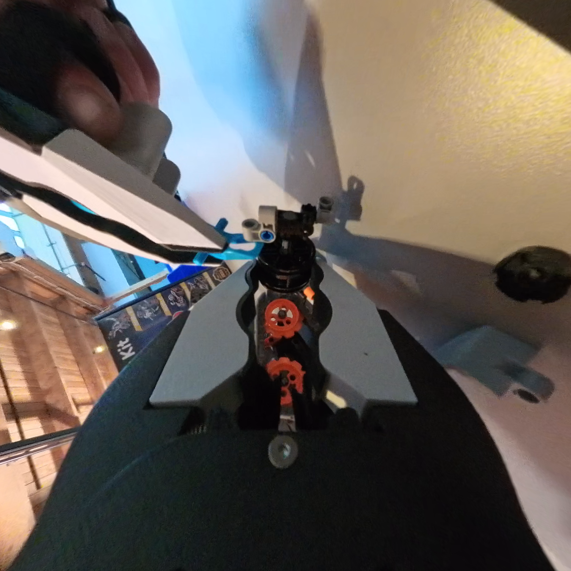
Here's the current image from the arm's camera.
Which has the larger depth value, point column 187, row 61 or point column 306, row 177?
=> Point column 187, row 61.
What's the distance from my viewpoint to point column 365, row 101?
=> Approx. 8.5 centimeters.
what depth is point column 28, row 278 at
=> Approx. 439.5 centimeters.
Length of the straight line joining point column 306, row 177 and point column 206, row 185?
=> Approx. 22.4 centimeters.
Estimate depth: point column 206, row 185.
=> Approx. 31.2 centimeters.
